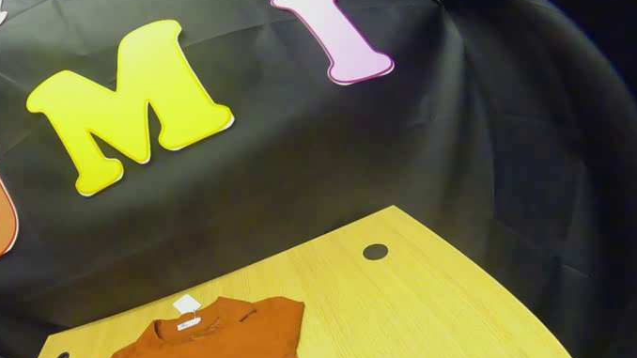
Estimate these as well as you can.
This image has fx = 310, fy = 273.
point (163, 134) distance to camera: 23 inches
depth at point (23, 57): 17 inches
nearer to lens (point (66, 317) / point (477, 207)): point (66, 317)
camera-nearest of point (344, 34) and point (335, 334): point (335, 334)
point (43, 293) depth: 20 inches
